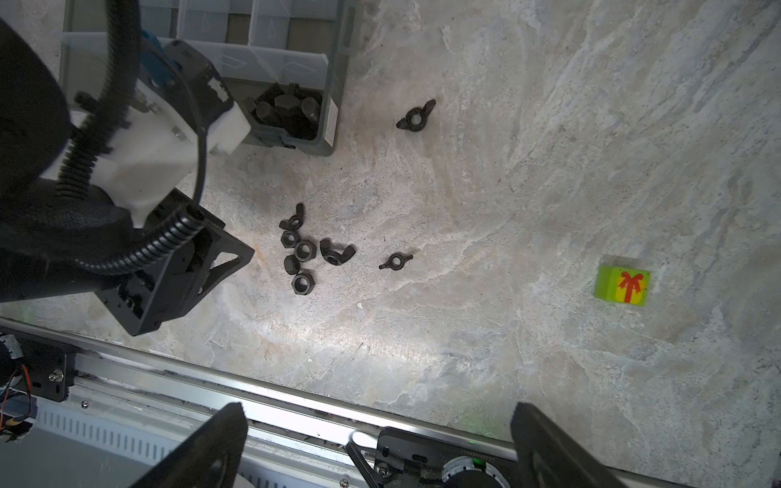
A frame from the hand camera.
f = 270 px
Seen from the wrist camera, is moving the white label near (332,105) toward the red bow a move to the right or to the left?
right
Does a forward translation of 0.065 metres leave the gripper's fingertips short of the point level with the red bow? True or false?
true
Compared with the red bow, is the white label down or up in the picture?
up
